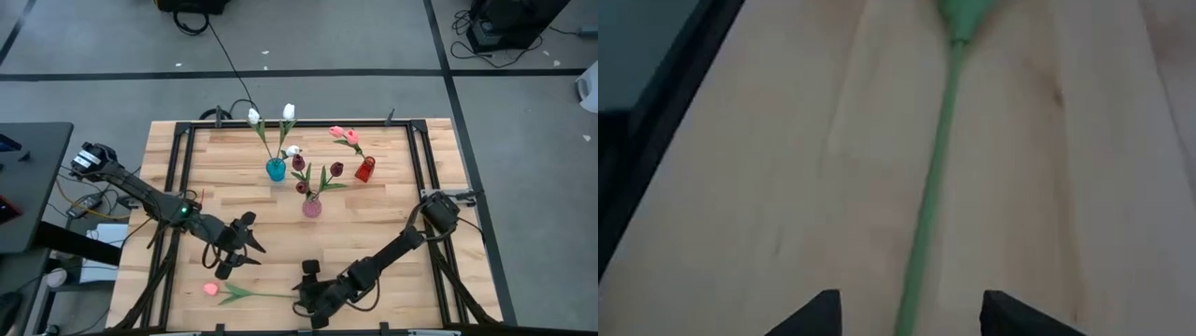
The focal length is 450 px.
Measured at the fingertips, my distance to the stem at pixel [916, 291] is 2.9 cm.
